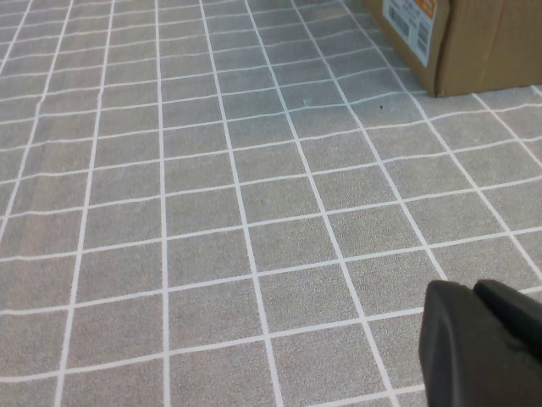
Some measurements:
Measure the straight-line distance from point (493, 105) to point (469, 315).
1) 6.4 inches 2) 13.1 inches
2)

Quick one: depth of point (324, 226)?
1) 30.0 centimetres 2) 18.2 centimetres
1)

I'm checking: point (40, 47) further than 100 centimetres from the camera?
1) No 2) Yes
1)

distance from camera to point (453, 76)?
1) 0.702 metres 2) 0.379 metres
2)

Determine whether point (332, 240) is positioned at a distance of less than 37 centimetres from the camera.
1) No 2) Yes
2)

